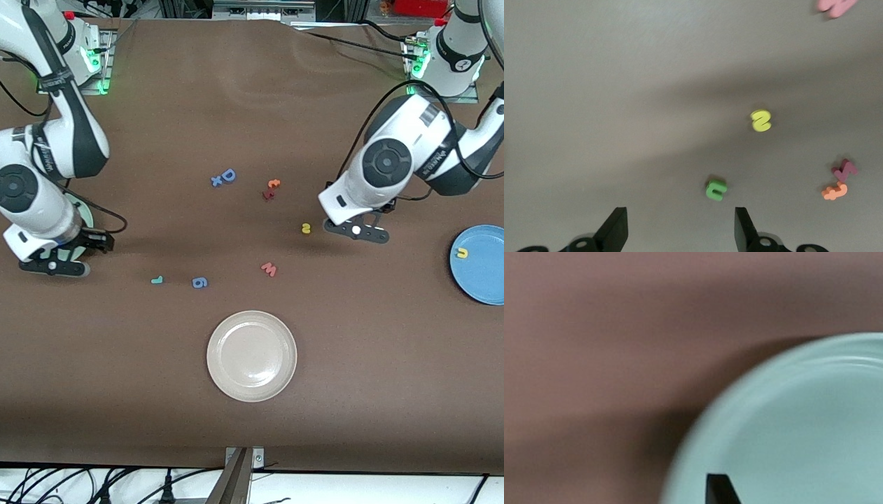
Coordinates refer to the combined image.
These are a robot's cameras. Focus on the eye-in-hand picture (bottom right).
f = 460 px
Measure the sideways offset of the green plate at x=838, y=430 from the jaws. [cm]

right by 12.5 cm

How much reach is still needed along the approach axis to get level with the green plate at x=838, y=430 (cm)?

about 8.0 cm

